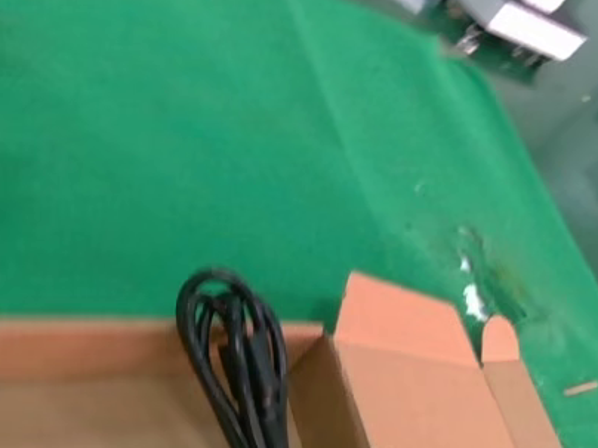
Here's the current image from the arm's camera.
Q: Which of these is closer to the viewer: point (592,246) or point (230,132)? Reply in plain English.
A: Point (230,132).
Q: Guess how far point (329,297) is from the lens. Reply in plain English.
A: 413 millimetres or so.
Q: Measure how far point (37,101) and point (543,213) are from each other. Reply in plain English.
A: About 513 millimetres apart.
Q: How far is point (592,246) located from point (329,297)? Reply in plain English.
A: That's roughly 2182 millimetres.
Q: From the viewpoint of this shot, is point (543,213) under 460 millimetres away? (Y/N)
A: N
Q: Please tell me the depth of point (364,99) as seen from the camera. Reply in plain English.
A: Close to 604 millimetres.
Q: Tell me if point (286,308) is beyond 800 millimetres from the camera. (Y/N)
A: N
